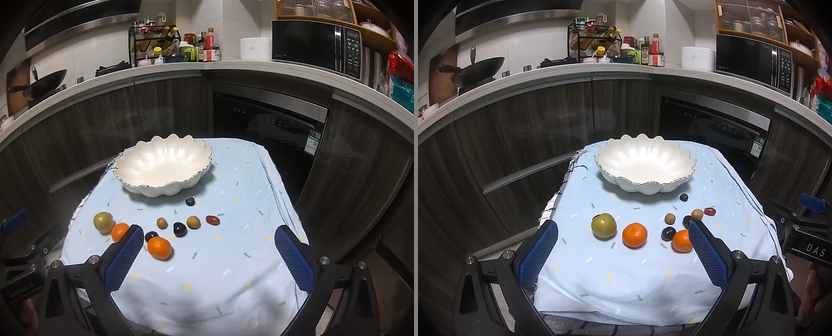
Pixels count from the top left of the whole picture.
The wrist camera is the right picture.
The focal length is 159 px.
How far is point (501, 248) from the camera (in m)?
0.637
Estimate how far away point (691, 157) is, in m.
0.564
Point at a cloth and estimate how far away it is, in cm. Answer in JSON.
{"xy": [630, 278], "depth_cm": 22.4}
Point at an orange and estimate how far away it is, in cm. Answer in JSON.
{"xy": [634, 234], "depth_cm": 26.6}
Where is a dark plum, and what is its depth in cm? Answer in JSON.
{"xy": [667, 233], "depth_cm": 28.0}
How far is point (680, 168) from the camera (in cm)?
46.5
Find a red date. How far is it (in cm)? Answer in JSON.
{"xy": [710, 211], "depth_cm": 33.1}
